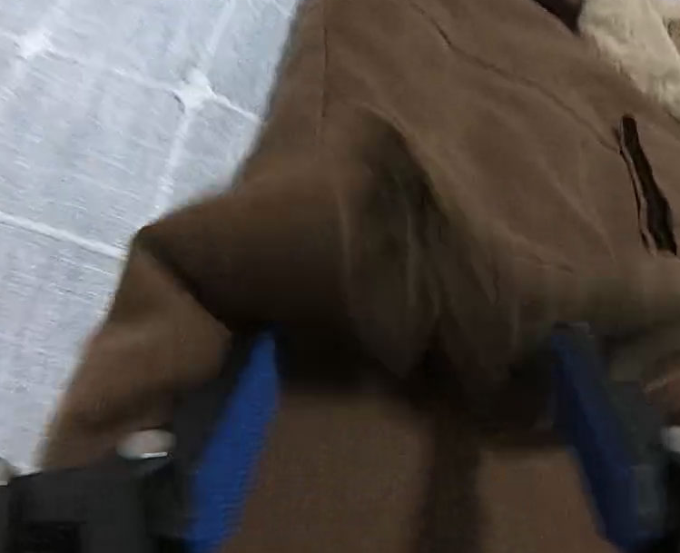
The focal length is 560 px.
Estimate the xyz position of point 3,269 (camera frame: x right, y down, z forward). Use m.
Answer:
(-0.094, 0.001, 0.136)

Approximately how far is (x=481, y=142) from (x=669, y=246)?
0.375ft

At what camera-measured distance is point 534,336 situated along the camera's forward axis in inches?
5.25

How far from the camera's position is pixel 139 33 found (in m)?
0.190

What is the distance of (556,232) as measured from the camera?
0.211 meters

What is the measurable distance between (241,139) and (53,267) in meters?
0.080

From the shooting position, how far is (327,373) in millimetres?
144

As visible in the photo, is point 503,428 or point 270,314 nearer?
point 270,314

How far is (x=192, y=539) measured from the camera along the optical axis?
65 mm

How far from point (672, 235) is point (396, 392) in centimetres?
17.8

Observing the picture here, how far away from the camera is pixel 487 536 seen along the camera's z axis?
14.2cm

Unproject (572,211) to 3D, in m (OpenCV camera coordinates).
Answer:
(0.096, -0.026, 0.218)

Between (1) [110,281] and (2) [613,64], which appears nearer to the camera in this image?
(1) [110,281]

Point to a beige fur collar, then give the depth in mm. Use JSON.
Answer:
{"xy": [663, 51], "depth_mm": 299}

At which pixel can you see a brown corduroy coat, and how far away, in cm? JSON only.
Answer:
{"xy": [490, 133], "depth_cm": 21.9}

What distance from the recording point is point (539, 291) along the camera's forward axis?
13.1 centimetres

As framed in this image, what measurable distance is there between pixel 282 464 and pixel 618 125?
246mm

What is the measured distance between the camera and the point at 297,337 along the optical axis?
13.5 centimetres

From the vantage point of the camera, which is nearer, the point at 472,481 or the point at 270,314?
the point at 270,314
